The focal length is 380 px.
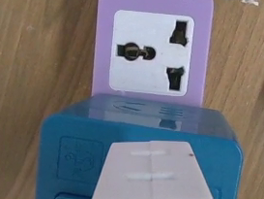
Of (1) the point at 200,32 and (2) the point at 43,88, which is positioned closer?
(1) the point at 200,32

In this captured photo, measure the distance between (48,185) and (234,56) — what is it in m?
0.119

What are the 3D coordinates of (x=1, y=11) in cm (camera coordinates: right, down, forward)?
(-6.6, -4.4, 19.7)

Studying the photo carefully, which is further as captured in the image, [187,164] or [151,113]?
[151,113]

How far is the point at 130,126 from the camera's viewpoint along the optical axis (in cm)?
10.7

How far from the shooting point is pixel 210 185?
10.3cm

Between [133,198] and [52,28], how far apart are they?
14.7 cm

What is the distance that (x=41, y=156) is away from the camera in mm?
111

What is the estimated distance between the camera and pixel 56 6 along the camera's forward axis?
0.194 meters

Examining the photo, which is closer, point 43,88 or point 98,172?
point 98,172

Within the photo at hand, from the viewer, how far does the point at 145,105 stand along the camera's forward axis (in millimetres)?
147

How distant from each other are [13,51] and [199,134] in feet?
0.420

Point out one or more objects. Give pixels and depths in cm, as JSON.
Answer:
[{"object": "blue cube adapter", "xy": [70, 179], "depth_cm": 11.0}, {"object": "purple power strip", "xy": [152, 43], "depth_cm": 16.3}]

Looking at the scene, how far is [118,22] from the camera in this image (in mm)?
162

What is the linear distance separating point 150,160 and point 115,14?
0.096 metres

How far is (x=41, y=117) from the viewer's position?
20.2 cm

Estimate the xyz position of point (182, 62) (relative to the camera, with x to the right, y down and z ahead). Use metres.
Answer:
(0.022, -0.016, 0.162)

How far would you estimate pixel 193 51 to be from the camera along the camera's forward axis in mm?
162
